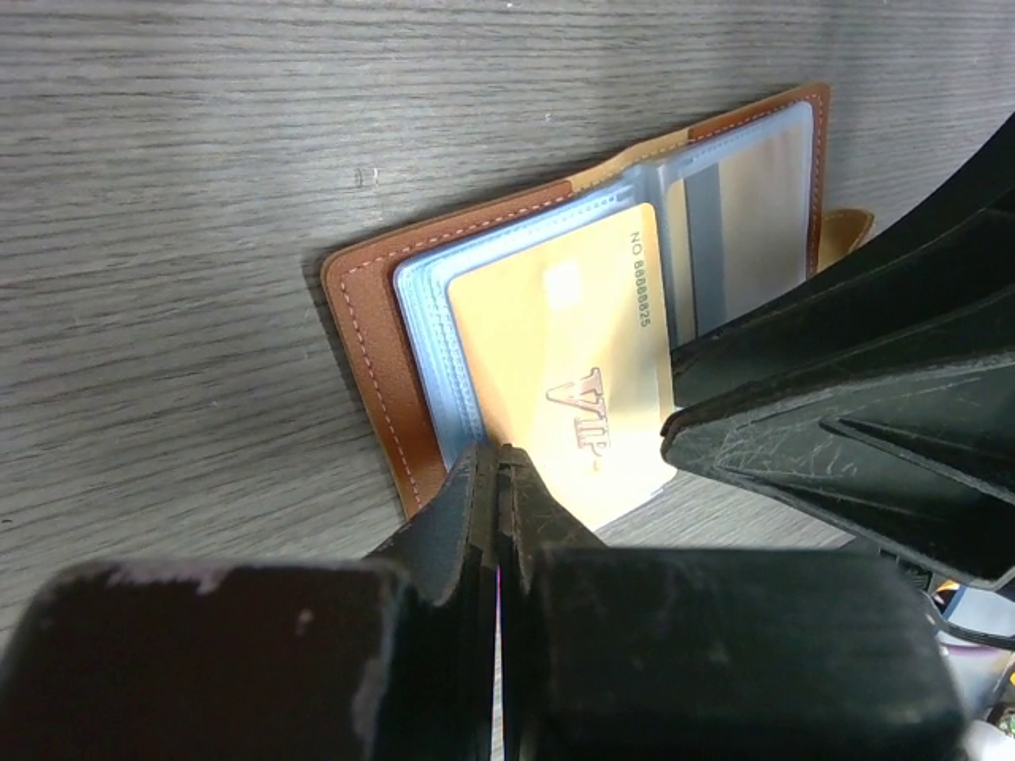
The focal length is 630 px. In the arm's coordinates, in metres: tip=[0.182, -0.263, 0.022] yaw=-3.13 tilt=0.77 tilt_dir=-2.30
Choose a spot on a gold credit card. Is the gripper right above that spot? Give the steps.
Gold credit card: at (555, 381)
Going straight down, the gripper lands at: (471, 443)
Gap right in the image ~ 0.016 m
Gap up in the image ~ 0.017 m
Image right, in the arm's axes = (cos(yaw), sin(yaw)) = (cos(-3.13), sin(-3.13)) = (-1.000, -0.012)
Image up, in the arm's axes = (-sin(yaw), cos(yaw)) = (0.012, -1.000)
Move = gap right * image right + gap up * image up = 0.016 * (-1.000, -0.012) + 0.017 * (0.012, -1.000) = (-0.016, -0.017) m
New position = tip + move = (0.182, -0.263) + (-0.016, -0.017) = (0.166, -0.280) m
Length of the move = sqrt((-0.016)**2 + (-0.017)**2) = 0.023 m
Lined up (within 0.02 m)? 0.023 >= 0.02, so no
